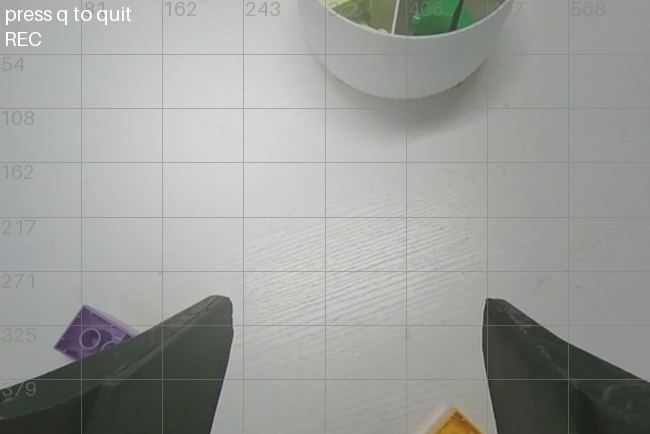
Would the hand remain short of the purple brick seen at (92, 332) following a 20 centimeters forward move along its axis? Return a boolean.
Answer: false
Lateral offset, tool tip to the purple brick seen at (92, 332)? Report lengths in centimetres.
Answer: left 17.1 centimeters
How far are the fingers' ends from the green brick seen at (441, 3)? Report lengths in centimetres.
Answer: about 21.7 centimeters
